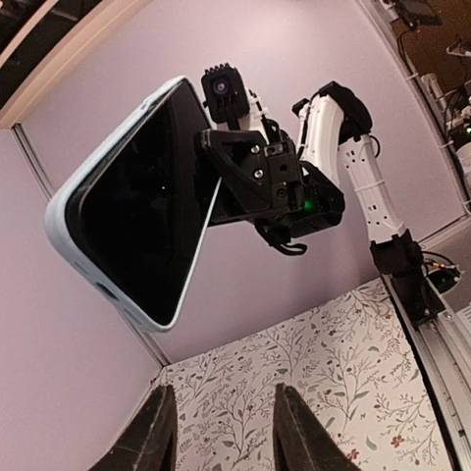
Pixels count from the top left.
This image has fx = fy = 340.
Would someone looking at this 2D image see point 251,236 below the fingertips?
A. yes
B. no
B
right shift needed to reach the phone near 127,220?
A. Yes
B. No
B
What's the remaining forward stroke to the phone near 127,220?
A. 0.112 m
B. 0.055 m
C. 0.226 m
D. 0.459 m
B
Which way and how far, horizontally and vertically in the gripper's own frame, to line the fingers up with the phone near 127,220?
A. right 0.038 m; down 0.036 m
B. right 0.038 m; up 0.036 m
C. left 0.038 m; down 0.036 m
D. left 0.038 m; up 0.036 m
D
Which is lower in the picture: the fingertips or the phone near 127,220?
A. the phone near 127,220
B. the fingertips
B
